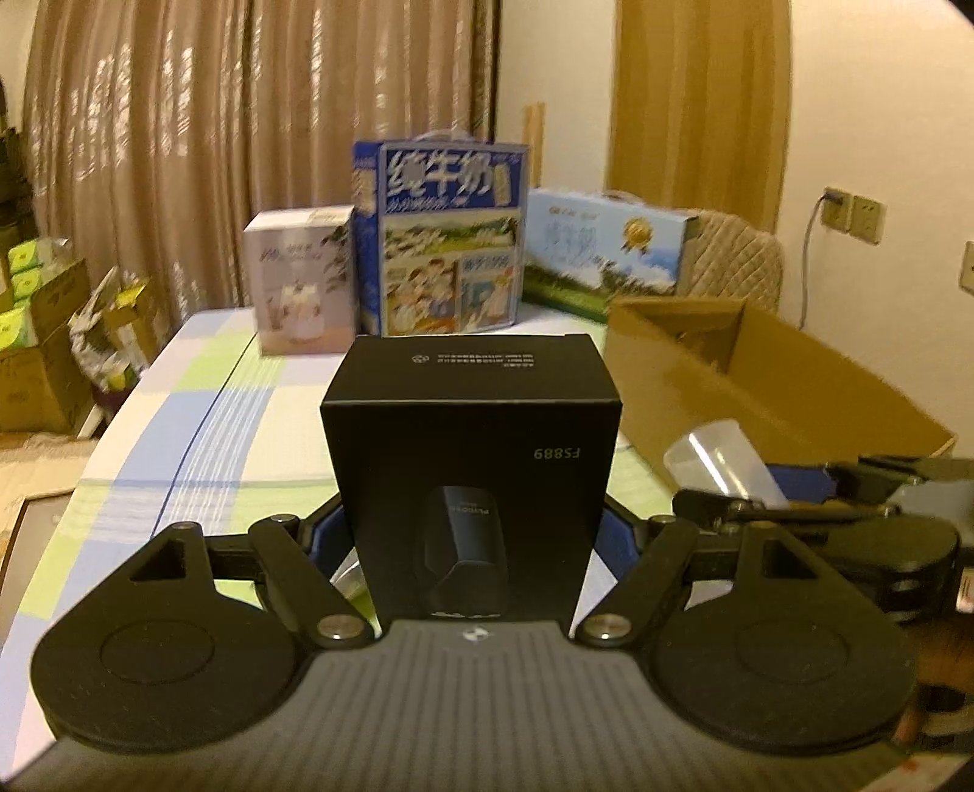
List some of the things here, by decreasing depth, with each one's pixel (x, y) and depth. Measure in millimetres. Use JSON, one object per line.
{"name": "brown curtain", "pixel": [156, 130], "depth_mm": 1111}
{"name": "brown cardboard box", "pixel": [136, 324], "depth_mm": 885}
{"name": "beige quilted chair", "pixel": [728, 257], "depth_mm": 851}
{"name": "brown curtain", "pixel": [701, 111], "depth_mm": 729}
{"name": "wall socket", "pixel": [837, 216], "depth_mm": 712}
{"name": "blue milk carton box", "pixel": [583, 251], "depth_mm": 709}
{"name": "blue milk carton box", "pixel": [439, 226], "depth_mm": 566}
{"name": "brown cardboard box", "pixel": [677, 366], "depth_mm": 360}

